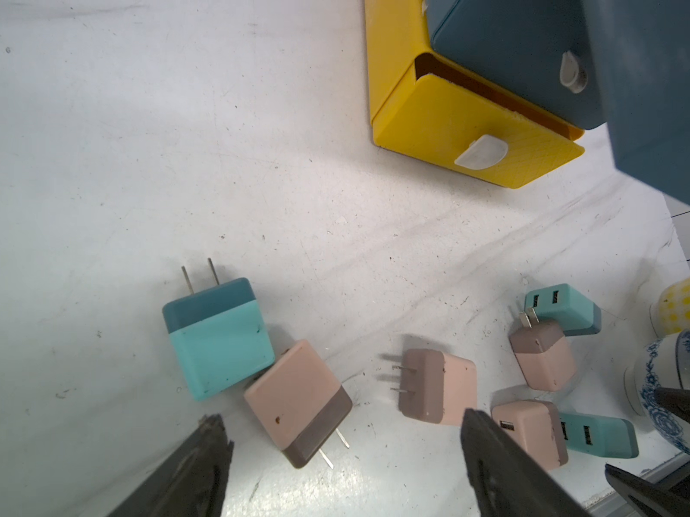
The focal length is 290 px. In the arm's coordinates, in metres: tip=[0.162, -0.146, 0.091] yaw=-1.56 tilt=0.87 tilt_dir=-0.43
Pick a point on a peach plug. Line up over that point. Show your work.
Peach plug: pixel (296, 403)
Going straight down, the gripper lands at: (284, 399)
Error right in the picture ≈ 0.007 m
Error up in the picture ≈ -0.002 m
Picture right, in the arm's axes = (cos(yaw), sin(yaw)) = (cos(-1.56), sin(-1.56)) = (0.011, -1.000)
Picture up, in the arm's axes = (-sin(yaw), cos(yaw)) = (1.000, 0.011)
Move = error right · picture right + error up · picture up = 0.007 · (0.011, -1.000) + (-0.002) · (1.000, 0.011) = (-0.002, -0.007) m
Goal = tip + move = (0.162, -0.146) + (-0.002, -0.007) = (0.160, -0.153) m
Distance to move = √((-0.002)² + (-0.007)²) = 0.007 m
Lined up already (within 0.02 m)? 0.007 < 0.02, so yes
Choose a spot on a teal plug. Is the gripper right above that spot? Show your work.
Teal plug: pixel (218, 335)
Going straight down, the gripper lands at: (284, 399)
Error right in the picture ≈ -0.034 m
Error up in the picture ≈ 0.027 m
Picture right, in the arm's axes = (cos(yaw), sin(yaw)) = (cos(-1.56), sin(-1.56)) = (0.011, -1.000)
Picture up, in the arm's axes = (-sin(yaw), cos(yaw)) = (1.000, 0.011)
Move = error right · picture right + error up · picture up = -0.034 · (0.011, -1.000) + 0.027 · (1.000, 0.011) = (0.027, 0.034) m
Goal = tip + move = (0.162, -0.146) + (0.027, 0.034) = (0.189, -0.112) m
Distance to move = √(0.027² + 0.034²) = 0.043 m
Lined up (within 0.02 m)? 0.043 ≥ 0.02, so no
